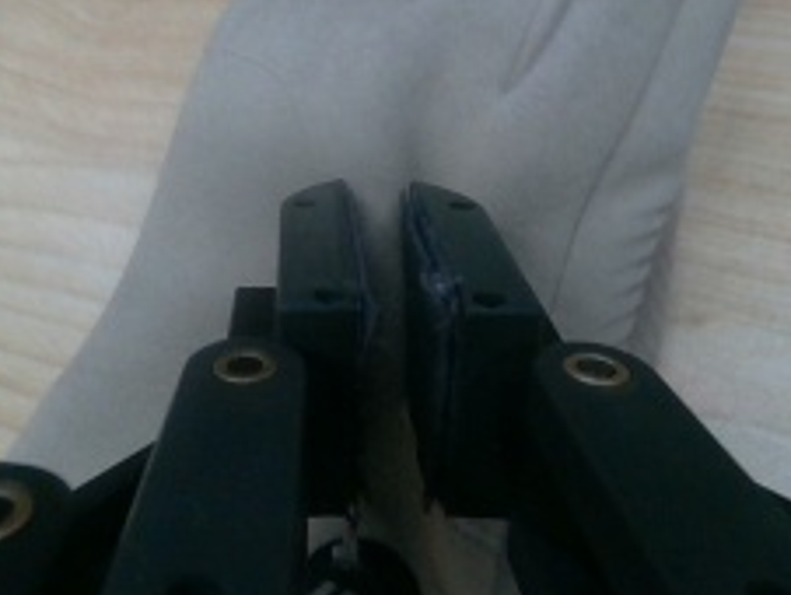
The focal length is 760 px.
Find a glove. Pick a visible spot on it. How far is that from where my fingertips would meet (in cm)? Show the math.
Where the fingertips would meet: pixel (359, 260), depth ~ 11.2 cm
Glove: pixel (467, 47), depth ~ 11.3 cm
Ahead = object depth - fingertip depth = 11.3 - 11.2 = 0.1 cm
Right of the fingertips ~ 1.6 cm
Down from the fingertips ~ -3.2 cm
Distance = sqrt(ahead**2 + right**2 + down**2) = sqrt(0.1**2 + 1.6**2 + (-3.2)**2) = 3.6 cm
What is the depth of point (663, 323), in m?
0.12
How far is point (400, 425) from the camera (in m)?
0.09
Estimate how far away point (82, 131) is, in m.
0.17
